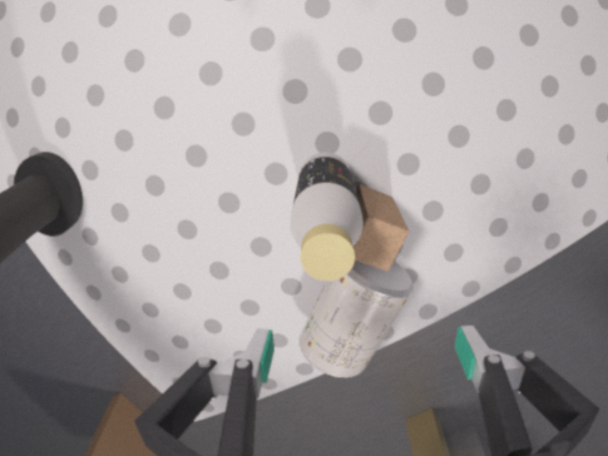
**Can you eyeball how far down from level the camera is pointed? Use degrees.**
65

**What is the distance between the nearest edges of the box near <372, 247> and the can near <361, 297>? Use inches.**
0.7

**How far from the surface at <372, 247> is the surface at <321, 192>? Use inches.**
2.8

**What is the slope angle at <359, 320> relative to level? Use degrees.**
10

